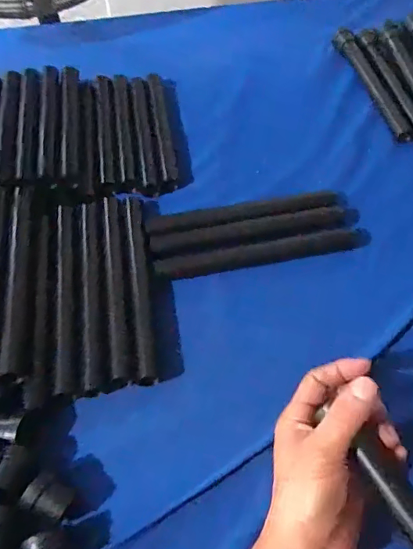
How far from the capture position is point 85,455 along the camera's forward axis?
422mm

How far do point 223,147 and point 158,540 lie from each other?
45.0 centimetres

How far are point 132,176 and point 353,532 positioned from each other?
1.459 ft

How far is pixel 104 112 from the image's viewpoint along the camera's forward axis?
0.668m

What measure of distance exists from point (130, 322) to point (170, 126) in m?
0.303

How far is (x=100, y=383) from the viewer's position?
1.486ft

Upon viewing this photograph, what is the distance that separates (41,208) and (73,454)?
0.927 feet

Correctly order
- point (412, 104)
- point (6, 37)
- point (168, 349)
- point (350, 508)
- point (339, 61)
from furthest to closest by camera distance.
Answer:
point (6, 37)
point (339, 61)
point (412, 104)
point (168, 349)
point (350, 508)

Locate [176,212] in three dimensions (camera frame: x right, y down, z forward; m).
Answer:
(-0.034, -0.077, 0.564)

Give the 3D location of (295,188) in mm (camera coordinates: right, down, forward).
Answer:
(114, -112, 591)

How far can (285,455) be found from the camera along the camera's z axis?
0.353m

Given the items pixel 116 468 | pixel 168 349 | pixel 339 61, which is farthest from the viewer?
pixel 339 61

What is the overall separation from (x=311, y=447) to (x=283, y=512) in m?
0.045

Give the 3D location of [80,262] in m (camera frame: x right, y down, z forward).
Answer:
(-0.134, -0.016, 0.527)

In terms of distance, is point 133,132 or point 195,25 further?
point 195,25

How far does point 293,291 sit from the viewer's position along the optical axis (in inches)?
20.51

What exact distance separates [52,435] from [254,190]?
34.8 cm

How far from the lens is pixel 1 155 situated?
594 millimetres

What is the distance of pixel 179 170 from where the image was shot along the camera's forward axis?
606 millimetres

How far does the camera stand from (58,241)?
21.39 inches

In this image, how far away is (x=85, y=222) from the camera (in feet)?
1.843

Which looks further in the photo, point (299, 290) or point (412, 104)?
point (412, 104)

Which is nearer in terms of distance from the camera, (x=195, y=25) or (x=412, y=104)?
(x=412, y=104)
